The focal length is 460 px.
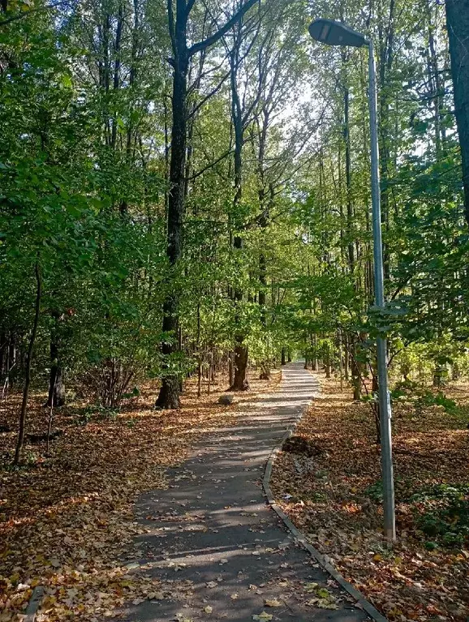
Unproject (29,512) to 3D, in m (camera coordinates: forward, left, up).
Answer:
(6.11, 2.69, -2.66)

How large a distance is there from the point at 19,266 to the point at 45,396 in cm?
1263

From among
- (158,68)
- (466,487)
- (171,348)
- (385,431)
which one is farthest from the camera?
(158,68)

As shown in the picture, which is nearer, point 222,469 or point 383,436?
point 383,436

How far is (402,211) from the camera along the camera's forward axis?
7.51 m

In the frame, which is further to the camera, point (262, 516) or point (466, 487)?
point (466, 487)

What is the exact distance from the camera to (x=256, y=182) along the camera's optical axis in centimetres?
2350

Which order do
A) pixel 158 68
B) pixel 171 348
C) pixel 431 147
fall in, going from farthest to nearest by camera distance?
1. pixel 158 68
2. pixel 171 348
3. pixel 431 147

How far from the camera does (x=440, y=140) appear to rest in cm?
609

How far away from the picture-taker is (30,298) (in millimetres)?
9250

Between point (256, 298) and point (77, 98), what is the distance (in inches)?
708

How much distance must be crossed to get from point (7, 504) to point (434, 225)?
661 centimetres

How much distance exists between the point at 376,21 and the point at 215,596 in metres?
15.4

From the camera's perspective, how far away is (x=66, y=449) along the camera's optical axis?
9664 millimetres

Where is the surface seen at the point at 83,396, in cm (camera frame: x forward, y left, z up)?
(1427, 462, -262)

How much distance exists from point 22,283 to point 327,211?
7.44m

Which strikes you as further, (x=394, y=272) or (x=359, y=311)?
(x=359, y=311)

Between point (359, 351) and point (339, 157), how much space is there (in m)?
17.9

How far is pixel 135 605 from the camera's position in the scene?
3.89 meters

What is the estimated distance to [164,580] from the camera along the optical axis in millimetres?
4332

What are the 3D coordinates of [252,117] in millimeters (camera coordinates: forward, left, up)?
(21547, -846, 8953)

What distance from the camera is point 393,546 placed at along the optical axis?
5.34 m

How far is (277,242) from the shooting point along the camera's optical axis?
20750mm
